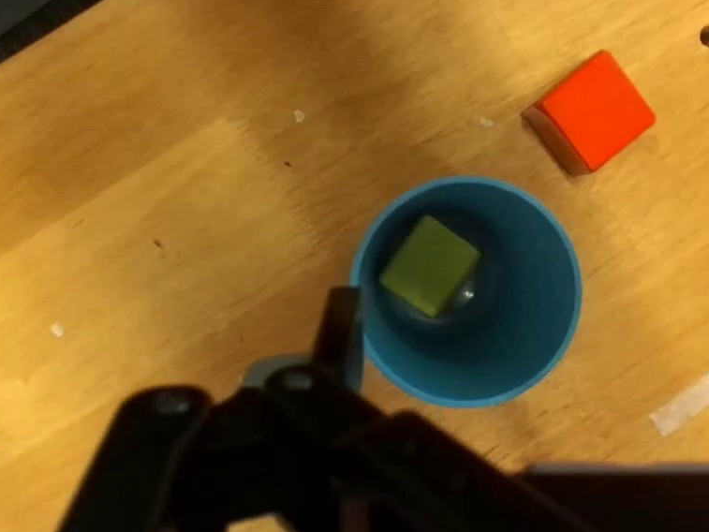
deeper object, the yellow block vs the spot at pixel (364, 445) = yellow block
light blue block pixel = no light blue block in this image
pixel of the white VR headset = not visible
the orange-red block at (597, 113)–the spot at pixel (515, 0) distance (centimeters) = 7.4
